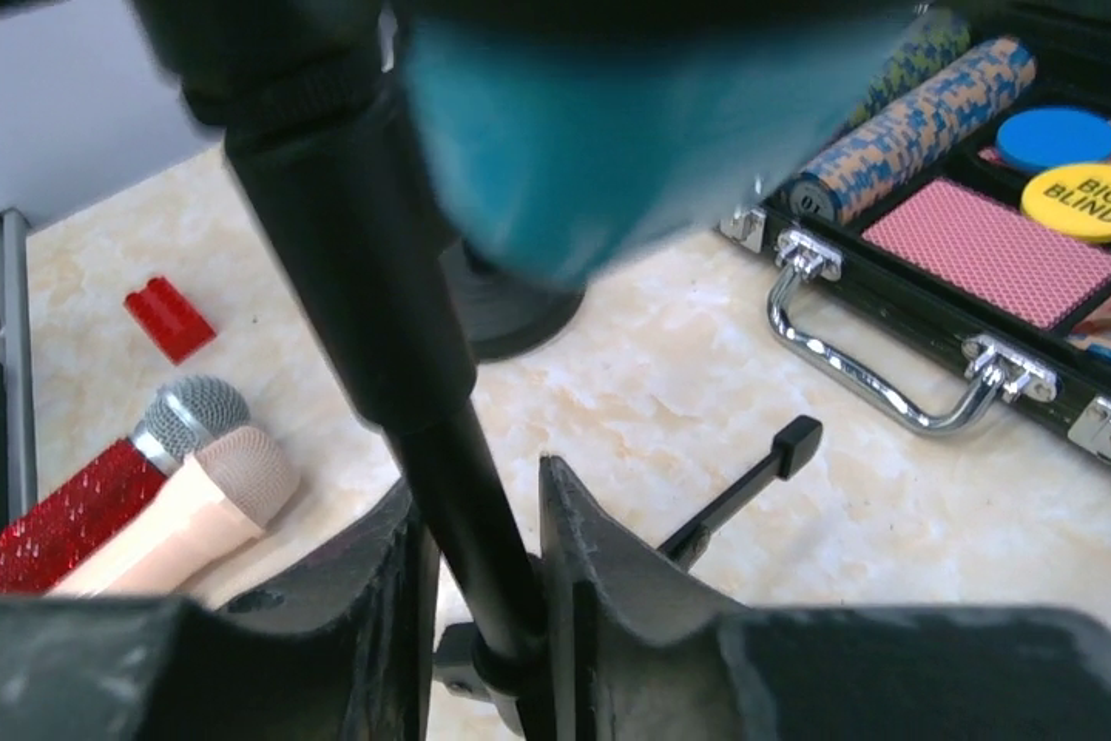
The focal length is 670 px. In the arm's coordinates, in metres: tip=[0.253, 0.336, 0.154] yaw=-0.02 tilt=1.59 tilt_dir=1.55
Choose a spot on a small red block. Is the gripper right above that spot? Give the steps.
Small red block: pixel (172, 323)
Spot straight below the gripper: (570, 669)
Offset right in the picture: about -0.231 m
Offset up in the picture: about 0.210 m
Picture right, in the arm's axes = (cos(yaw), sin(yaw)) = (cos(-0.02), sin(-0.02)) = (1.000, -0.020)
Picture up, in the arm's axes = (-sin(yaw), cos(yaw)) = (0.020, 1.000)
Move = offset right * picture right + offset up * picture up = -0.231 * (1.000, -0.020) + 0.210 * (0.020, 1.000) = (-0.227, 0.215) m
New position = tip + move = (0.253, 0.336) + (-0.227, 0.215) = (0.026, 0.551) m
Distance to move = sqrt((-0.227)^2 + 0.215^2) = 0.313 m
Lined up (within 0.02 m)? 0.313 >= 0.02, so no
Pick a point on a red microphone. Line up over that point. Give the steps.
Red microphone: pixel (45, 544)
Spot straight below the gripper: (570, 669)
Offset right in the picture: about -0.228 m
Offset up in the picture: about 0.055 m
Picture right, in the arm's axes = (cos(yaw), sin(yaw)) = (cos(-0.02), sin(-0.02)) = (1.000, -0.020)
Picture up, in the arm's axes = (-sin(yaw), cos(yaw)) = (0.020, 1.000)
Move = offset right * picture right + offset up * picture up = -0.228 * (1.000, -0.020) + 0.055 * (0.020, 1.000) = (-0.227, 0.060) m
New position = tip + move = (0.253, 0.336) + (-0.227, 0.060) = (0.026, 0.396) m
Distance to move = sqrt((-0.227)^2 + 0.060^2) = 0.235 m
Lined up already (within 0.02 m)? 0.235 >= 0.02, so no
